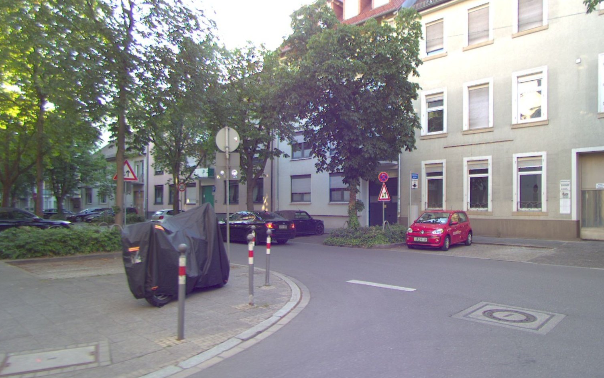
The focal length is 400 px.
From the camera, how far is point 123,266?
581 cm

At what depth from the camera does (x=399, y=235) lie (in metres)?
17.0

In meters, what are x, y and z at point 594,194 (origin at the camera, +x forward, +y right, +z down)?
(16.10, 12.60, 0.20)

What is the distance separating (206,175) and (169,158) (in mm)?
6901

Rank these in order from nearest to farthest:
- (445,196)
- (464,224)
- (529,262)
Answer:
(529,262)
(464,224)
(445,196)

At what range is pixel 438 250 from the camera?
13.6 m

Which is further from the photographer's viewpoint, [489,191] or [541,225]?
[489,191]

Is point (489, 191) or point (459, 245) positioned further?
point (489, 191)

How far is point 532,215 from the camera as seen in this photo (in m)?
17.3

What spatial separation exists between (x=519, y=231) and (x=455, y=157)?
4.74m

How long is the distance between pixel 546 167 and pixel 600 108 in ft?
9.91

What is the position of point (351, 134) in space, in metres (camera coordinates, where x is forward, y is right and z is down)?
(15.79, 1.99, -2.08)

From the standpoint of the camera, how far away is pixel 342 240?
16529 millimetres

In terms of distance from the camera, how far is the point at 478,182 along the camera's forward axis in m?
29.9

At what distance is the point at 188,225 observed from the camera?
6937 mm

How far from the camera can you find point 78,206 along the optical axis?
65.2 meters

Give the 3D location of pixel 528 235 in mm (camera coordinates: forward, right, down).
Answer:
(16864, 10125, 2011)

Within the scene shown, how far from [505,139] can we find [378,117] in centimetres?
651

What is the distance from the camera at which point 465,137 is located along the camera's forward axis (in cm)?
1964

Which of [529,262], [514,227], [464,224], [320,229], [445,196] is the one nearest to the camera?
[529,262]

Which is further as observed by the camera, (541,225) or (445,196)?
(445,196)

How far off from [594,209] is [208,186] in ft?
96.5

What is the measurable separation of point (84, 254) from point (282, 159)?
1821 cm
